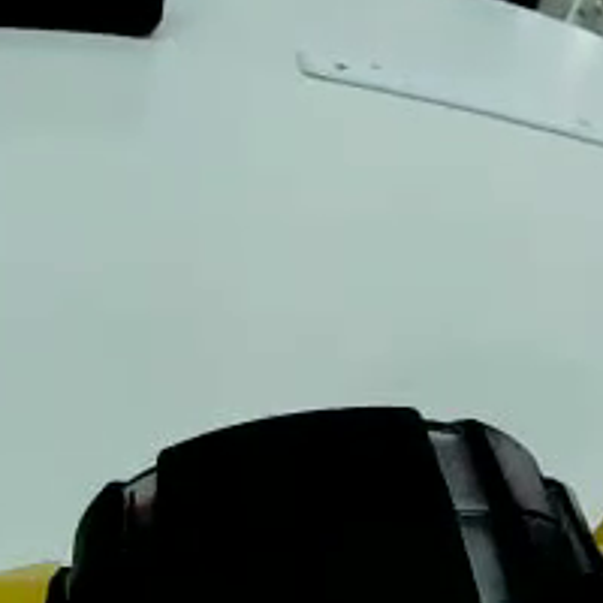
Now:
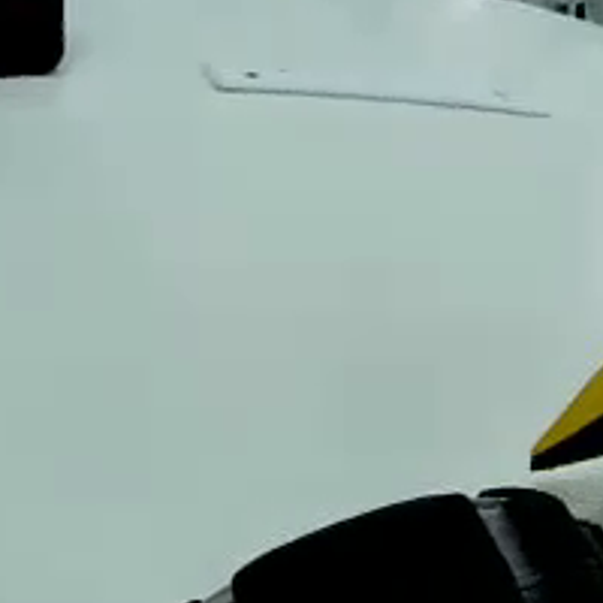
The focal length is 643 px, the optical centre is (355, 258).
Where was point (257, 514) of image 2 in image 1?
hidden
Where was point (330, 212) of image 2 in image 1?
[392, 202]
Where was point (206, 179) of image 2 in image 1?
[276, 152]
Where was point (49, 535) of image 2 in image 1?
[39, 440]
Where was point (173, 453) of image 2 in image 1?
[181, 390]
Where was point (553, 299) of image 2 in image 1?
[602, 322]
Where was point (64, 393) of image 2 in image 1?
[90, 316]
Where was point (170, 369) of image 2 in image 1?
[199, 314]
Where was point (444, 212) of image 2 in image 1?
[508, 222]
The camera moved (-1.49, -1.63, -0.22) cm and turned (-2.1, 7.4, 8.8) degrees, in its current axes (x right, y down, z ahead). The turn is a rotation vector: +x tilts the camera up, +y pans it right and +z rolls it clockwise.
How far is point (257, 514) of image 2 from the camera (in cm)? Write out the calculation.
In image 1: hidden, so can't triangulate
Depth by eye ≈ 17.2 cm
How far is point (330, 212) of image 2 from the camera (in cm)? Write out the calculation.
In image 1: (392, 202)
Lens distortion: small
Corrected for the turn = (392, 202) rotated by (2.1, -7.4, -8.8) degrees = (298, 179)
Disparity in y = 179 − 212 = -33 px
Pixels from centre = 179 − 258 = -79 px
Depth = (focal length × move down − pixels from centre × move ahead) ÷ disparity = (643 × (-1.63) − (-79) × (-0.22)) ÷ (-33) = (-1048.09 − 17.38) ÷ (-33) = -1065.47 ÷ (-33) = 32.3 cm
